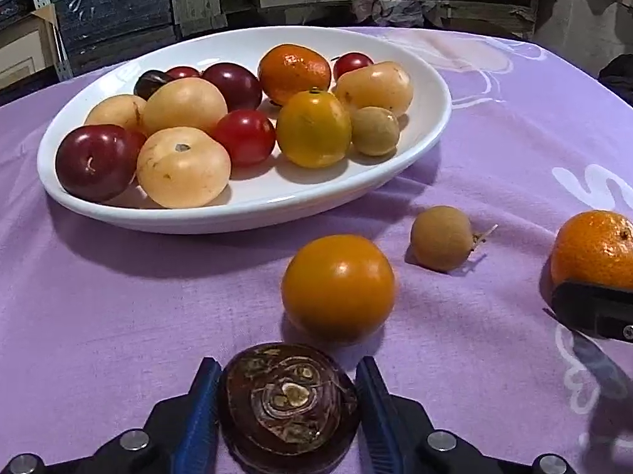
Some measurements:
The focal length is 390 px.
Question: Panning a tight window horizontally from the small brown fruit at (x=443, y=238) toward the mandarin at (x=600, y=252): is that a pan to the right or left?
Answer: right

Question: If this image were rotated 180 degrees, on which side of the orange-yellow fruit at (x=338, y=287) would the mandarin at (x=600, y=252) be, left or right?
Answer: left

Question: With a horizontal ruler's zero at the left edge of the photo, which has the smaller reading, the small brown fruit at (x=443, y=238) or the orange-yellow fruit at (x=338, y=287)?
Answer: the orange-yellow fruit

